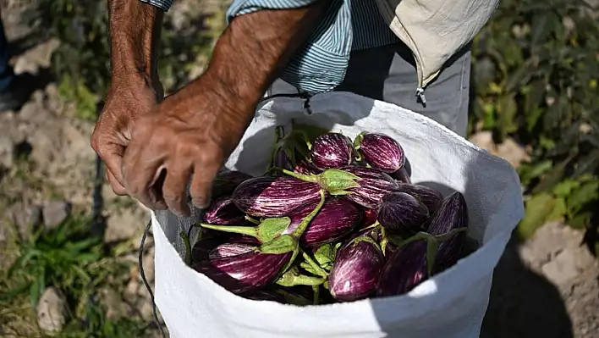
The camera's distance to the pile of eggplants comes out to 102 cm.
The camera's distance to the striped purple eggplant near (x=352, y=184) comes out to 105 cm.
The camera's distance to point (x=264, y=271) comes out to 98 cm.
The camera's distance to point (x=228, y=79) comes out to 88 cm.
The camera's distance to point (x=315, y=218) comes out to 102 cm.
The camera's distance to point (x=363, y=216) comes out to 106 cm.
